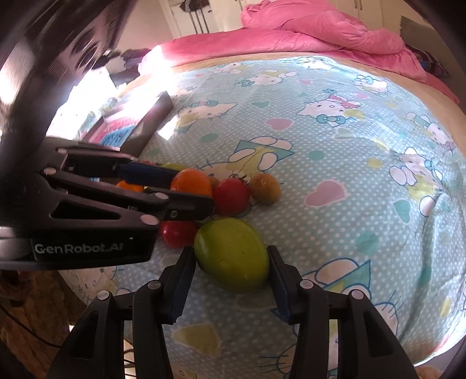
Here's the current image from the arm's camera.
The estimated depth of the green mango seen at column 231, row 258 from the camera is 4 in.
